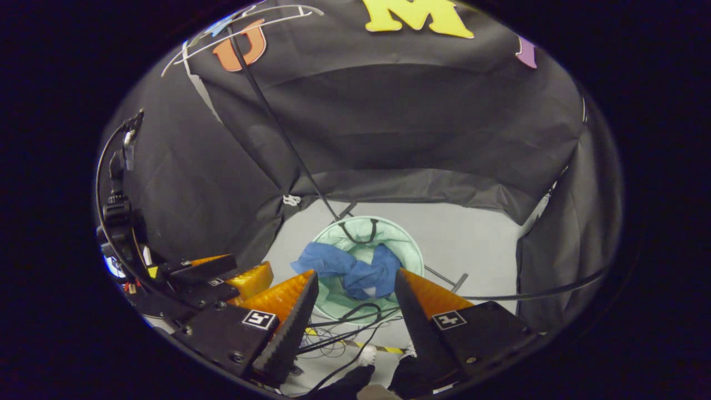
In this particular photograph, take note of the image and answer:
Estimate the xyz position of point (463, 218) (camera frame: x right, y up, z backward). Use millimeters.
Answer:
(615, -94, -895)

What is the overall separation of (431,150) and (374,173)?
1.111ft

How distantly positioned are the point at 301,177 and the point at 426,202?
2.778ft

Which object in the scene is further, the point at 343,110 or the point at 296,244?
the point at 296,244

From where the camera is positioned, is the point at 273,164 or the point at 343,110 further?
the point at 273,164

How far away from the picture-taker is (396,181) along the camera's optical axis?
3.159 ft

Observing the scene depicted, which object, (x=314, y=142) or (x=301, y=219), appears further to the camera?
(x=301, y=219)

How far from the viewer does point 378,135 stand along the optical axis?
64.9 centimetres

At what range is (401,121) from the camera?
57.8 centimetres

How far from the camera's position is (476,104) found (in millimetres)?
434

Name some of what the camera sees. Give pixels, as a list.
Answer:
- thin white wire hanger [244,22]

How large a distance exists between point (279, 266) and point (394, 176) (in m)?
0.896

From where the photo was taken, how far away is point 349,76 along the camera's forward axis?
0.425 m

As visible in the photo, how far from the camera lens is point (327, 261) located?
626 mm

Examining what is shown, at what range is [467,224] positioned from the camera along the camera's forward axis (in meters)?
0.864

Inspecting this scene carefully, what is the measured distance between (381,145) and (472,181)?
58.1 cm

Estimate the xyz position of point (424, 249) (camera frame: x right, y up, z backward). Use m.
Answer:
(0.354, -0.270, -0.857)

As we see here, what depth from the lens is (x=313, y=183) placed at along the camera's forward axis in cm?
88.7
